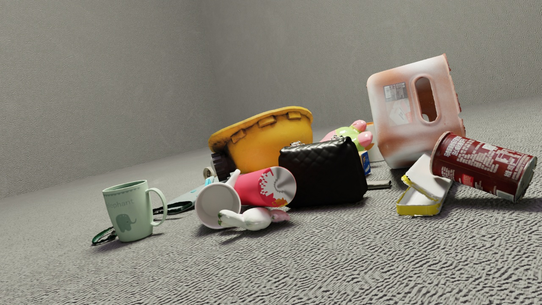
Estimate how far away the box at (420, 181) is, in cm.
63.9
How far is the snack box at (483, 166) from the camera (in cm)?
56.4
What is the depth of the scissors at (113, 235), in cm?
84.0
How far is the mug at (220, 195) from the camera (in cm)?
72.6
